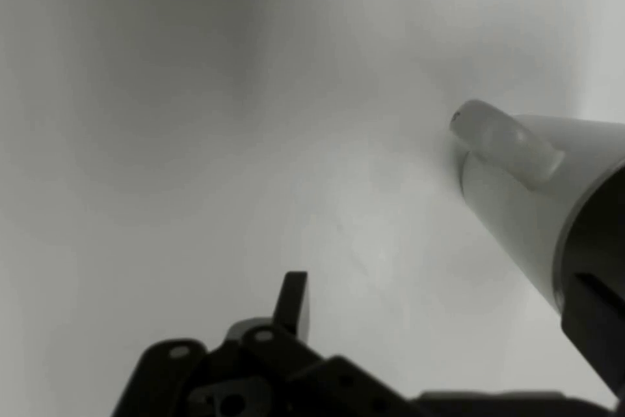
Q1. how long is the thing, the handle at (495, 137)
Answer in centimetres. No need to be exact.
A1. 4 cm.

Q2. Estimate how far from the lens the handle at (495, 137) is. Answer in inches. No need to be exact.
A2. 7 in.

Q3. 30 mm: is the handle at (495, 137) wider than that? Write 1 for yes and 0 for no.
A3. 0

